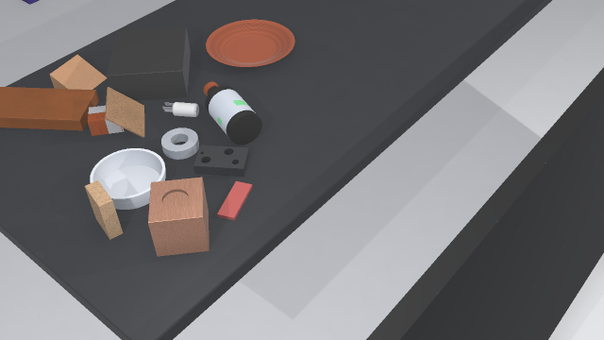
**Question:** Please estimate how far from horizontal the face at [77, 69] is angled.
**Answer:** 29°.

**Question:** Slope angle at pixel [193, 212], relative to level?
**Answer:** 0°.

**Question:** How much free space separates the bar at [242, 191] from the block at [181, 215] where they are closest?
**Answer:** 1.5 cm.

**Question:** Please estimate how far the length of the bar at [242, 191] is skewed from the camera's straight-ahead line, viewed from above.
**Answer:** 19°.

